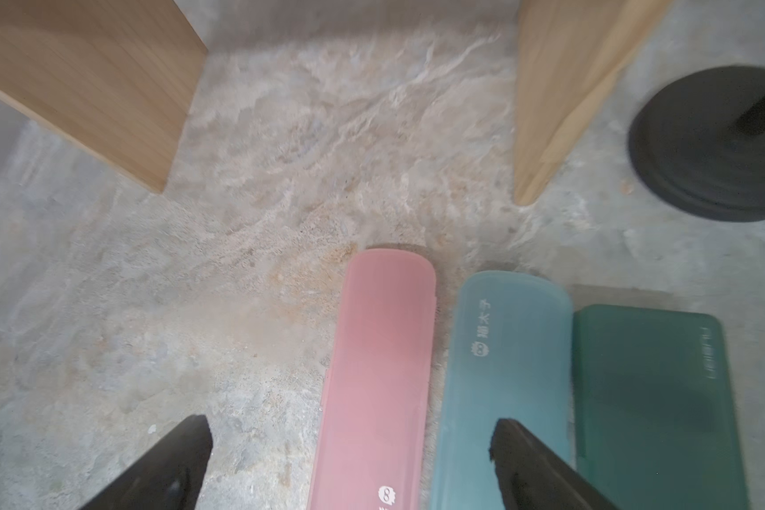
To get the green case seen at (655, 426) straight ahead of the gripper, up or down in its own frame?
Down
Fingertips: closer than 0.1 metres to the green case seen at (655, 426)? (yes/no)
No
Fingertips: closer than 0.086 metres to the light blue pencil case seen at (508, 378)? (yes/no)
No
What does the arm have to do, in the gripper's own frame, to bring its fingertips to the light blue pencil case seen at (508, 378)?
Right: 0.108 metres, down: 0.071 metres, forward: 0.088 metres
